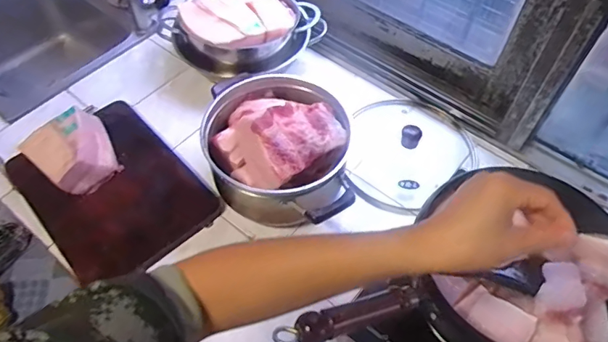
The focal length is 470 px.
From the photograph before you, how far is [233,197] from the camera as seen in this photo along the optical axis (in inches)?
30.40

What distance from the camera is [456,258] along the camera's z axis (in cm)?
37.0

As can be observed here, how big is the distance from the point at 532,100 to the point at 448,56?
189 mm

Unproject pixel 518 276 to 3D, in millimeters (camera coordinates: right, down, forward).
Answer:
(273, 134, 604)

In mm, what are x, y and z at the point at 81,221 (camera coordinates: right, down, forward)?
(-393, 90, 833)

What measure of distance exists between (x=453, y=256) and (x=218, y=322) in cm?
20.3

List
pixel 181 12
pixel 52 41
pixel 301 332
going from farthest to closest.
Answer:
pixel 52 41 → pixel 181 12 → pixel 301 332

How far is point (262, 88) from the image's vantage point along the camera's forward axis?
0.832m

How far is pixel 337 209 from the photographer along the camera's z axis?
719mm

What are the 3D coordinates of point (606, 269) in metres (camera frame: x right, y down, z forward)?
(0.391, 0.127, 0.615)

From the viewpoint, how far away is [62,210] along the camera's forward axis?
816 mm

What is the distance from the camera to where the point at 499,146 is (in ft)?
2.999

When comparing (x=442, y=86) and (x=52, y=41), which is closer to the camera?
(x=442, y=86)

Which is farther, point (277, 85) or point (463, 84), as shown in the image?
point (463, 84)

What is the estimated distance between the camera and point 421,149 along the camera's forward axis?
89.7 cm

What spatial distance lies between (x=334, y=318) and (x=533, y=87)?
557 mm

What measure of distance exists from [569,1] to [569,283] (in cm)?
41.4

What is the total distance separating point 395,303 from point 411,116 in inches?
19.89

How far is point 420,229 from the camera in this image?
379mm

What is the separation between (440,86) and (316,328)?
0.667 m

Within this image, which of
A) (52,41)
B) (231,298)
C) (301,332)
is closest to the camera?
(231,298)

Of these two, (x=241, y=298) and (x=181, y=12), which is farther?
(x=181, y=12)

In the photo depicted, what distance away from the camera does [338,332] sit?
0.482 m
